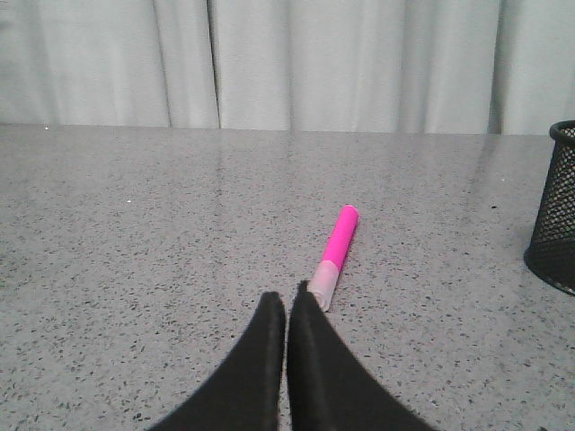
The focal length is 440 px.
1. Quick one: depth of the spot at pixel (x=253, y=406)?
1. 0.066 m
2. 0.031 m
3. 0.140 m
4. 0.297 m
1
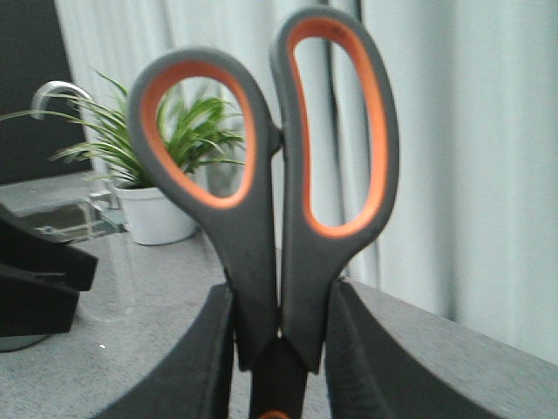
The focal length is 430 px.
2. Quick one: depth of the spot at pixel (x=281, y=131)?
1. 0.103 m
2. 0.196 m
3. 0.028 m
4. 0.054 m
1
